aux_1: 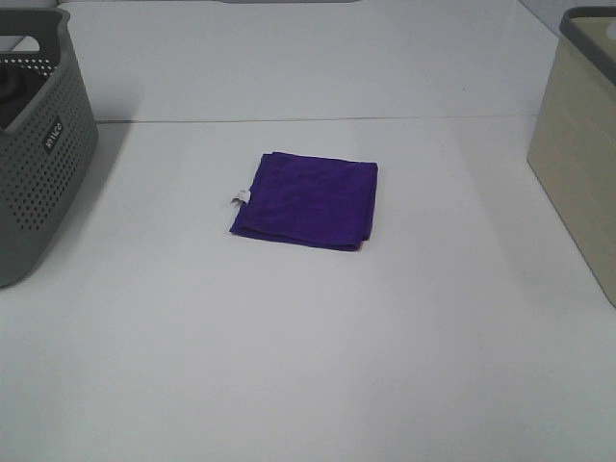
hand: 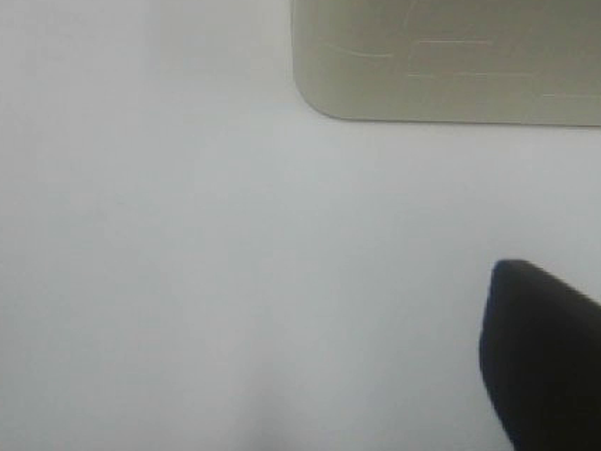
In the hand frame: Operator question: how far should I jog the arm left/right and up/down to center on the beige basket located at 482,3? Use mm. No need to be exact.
Right: 116mm; up: 15mm.
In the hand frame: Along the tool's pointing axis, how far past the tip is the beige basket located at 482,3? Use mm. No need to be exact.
Approximately 209mm.
